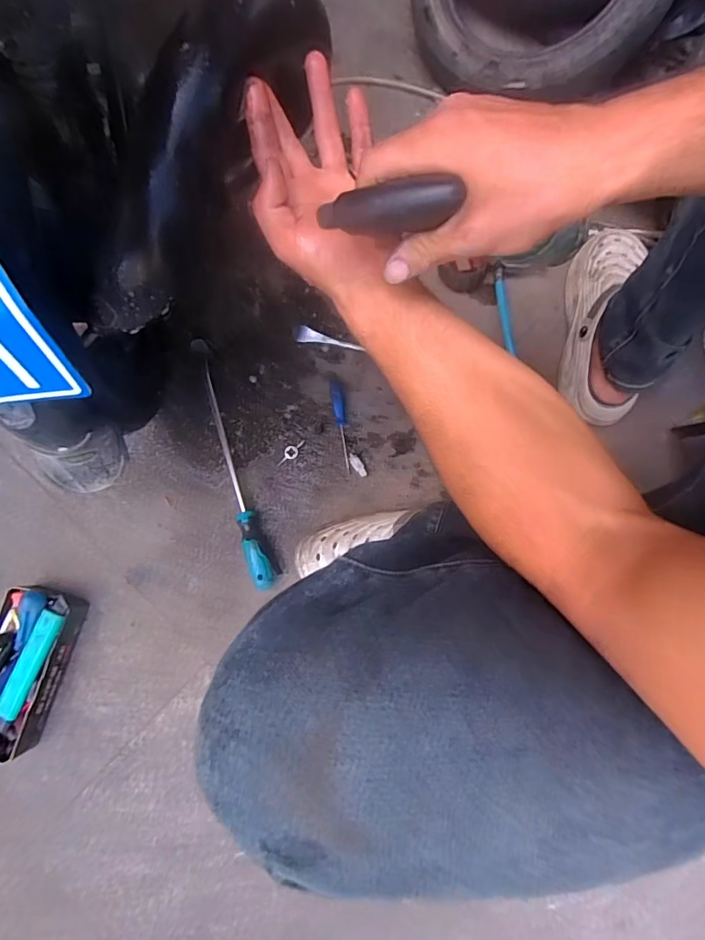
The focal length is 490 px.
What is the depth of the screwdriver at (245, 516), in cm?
67.3
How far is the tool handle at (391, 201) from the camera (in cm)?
28.0
